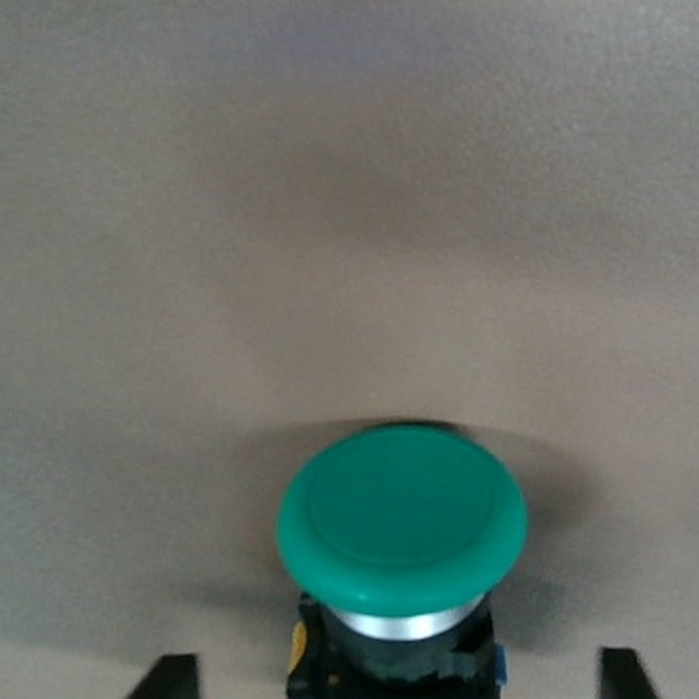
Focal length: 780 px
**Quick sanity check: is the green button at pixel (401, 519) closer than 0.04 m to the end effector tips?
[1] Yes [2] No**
2

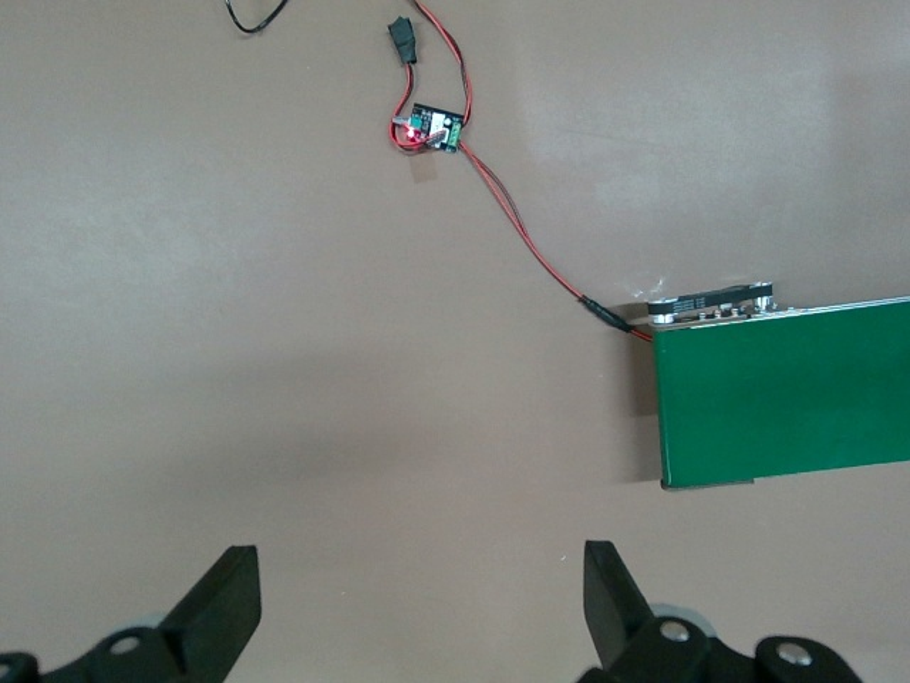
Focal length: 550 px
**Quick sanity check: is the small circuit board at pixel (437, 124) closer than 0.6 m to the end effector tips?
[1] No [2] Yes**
2

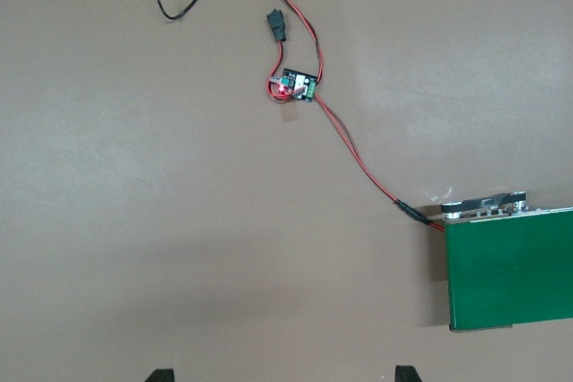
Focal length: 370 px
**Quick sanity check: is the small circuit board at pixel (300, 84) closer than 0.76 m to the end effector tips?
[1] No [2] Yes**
2

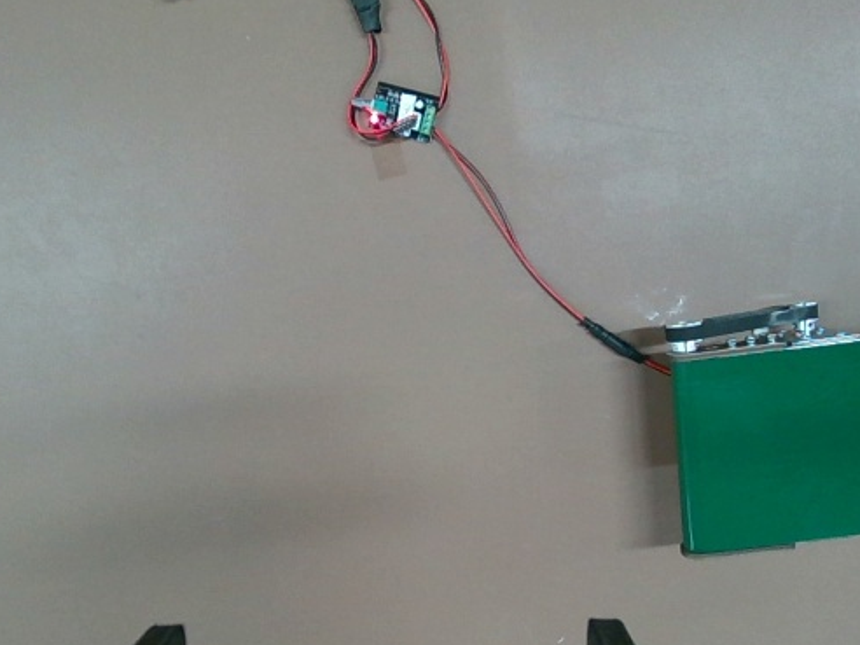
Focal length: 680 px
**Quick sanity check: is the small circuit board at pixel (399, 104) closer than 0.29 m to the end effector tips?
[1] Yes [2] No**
2

